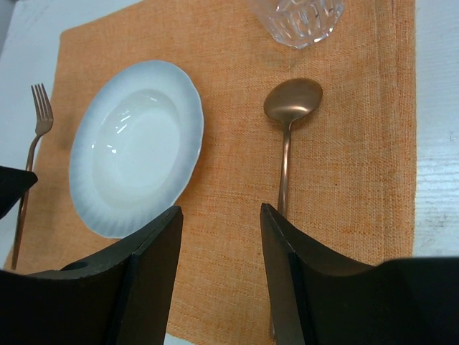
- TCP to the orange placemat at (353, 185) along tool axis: 42 millimetres
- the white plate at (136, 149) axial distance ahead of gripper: 140 millimetres
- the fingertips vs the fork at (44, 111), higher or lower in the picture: lower
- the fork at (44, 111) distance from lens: 350 millimetres
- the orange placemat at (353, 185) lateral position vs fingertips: 93 millimetres right
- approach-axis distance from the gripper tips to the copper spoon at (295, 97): 111 millimetres
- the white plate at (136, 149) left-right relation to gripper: left
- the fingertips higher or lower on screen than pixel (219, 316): higher
